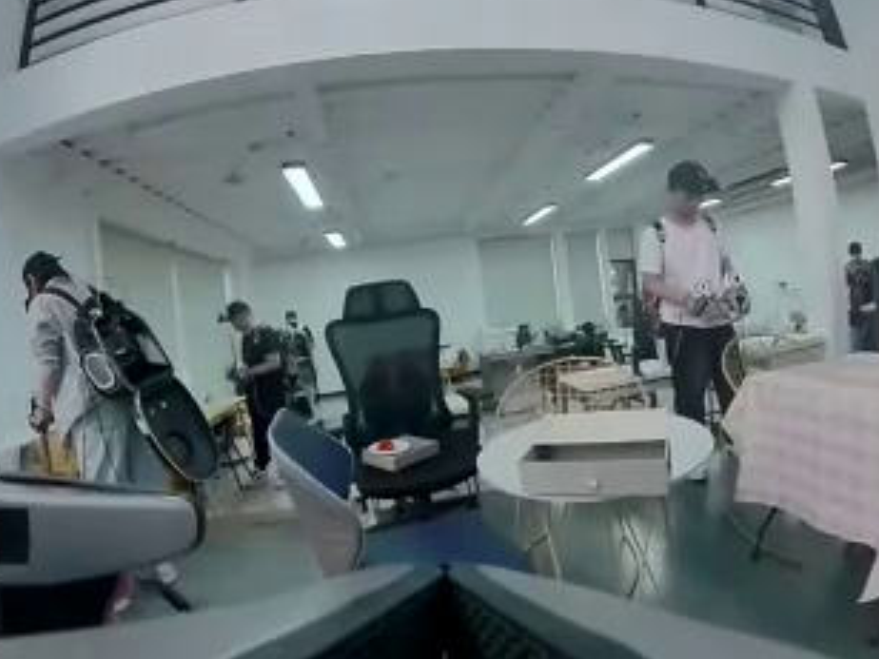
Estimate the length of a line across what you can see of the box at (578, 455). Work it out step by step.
Physical size ≈ 24.8 cm
Edges: (523, 455), (666, 455)
Apparent size = 666 - 523 = 143 px
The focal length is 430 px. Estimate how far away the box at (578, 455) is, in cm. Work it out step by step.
Distance from the camera = focal length · physical size / apparent size = 430 · 24.8 / 143 = 74.6 cm
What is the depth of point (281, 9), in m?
1.77
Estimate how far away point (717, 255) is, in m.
2.03
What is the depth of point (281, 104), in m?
2.68
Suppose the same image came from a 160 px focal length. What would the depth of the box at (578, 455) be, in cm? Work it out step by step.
Distance from the camera = focal length · physical size / apparent size = 160 · 24.8 / 143 = 27.7 cm
